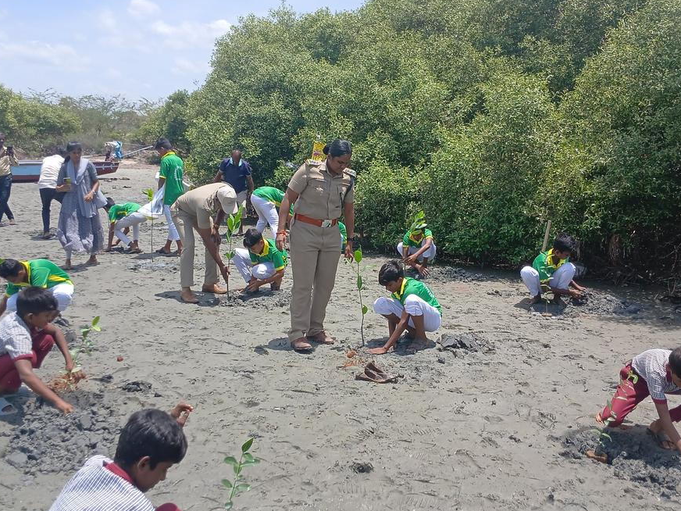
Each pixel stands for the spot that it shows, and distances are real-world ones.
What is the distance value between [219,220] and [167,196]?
1.31 metres

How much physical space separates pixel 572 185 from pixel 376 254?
3.33m

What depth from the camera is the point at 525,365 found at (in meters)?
5.70

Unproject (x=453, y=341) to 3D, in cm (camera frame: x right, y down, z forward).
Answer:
(101, 77, 596)

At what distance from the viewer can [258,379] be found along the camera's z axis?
5267 millimetres

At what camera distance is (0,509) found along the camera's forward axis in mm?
3547

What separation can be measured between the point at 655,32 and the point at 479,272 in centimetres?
390

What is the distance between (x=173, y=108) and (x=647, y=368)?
84.1ft

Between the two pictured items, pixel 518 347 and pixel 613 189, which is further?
pixel 613 189

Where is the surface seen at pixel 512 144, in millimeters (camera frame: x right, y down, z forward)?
(2411, -1559, 9350)

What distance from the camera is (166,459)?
2.44m

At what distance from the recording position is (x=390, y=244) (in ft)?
35.1

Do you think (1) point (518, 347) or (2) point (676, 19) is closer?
(1) point (518, 347)

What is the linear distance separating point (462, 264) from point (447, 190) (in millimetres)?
1137

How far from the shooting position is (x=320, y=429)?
4.46 m

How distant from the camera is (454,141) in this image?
10463 mm

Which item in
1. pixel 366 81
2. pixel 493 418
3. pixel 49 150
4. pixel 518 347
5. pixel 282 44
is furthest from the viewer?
pixel 49 150

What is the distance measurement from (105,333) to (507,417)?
3.74 m

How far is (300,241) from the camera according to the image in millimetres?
5815

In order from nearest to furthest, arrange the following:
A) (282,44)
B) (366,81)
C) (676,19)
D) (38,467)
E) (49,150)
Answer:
(38,467), (676,19), (366,81), (282,44), (49,150)

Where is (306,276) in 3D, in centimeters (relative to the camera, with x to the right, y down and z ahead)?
(-30, 18, 591)

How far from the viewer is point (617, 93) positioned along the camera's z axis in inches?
358

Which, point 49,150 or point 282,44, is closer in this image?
point 282,44
